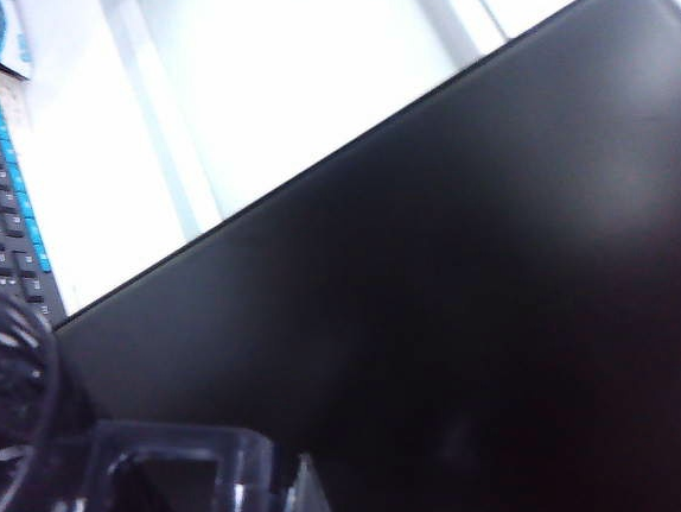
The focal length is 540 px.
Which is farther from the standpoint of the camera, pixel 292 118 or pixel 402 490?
pixel 292 118

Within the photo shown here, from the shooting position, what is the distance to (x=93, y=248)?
0.512 metres

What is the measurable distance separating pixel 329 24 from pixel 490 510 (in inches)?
15.60

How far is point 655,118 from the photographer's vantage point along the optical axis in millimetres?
184

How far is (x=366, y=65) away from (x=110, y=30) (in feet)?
0.946

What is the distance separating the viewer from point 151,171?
505 millimetres

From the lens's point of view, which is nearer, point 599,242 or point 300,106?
point 599,242

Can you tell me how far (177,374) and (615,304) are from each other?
0.179m

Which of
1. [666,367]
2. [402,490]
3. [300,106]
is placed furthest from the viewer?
[300,106]

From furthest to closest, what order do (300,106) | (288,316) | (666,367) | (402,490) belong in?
1. (300,106)
2. (288,316)
3. (402,490)
4. (666,367)

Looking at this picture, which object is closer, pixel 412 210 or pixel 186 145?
pixel 412 210

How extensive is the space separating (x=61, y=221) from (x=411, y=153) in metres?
0.419

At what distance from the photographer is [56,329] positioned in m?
0.276

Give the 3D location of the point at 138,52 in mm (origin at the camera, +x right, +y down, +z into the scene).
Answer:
(-199, -200, 532)

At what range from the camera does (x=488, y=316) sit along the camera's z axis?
0.194m

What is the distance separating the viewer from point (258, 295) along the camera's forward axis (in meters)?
0.232

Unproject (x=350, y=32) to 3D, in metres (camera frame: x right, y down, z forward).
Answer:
(0.008, -0.185, 0.448)

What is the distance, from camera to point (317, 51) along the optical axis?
458 mm

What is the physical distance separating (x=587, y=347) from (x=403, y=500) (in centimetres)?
8.4

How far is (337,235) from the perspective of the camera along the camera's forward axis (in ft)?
0.728

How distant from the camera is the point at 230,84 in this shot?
19.15 inches

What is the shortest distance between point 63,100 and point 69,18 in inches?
3.67

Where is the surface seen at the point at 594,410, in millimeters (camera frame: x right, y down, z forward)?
(83, 50, 177)
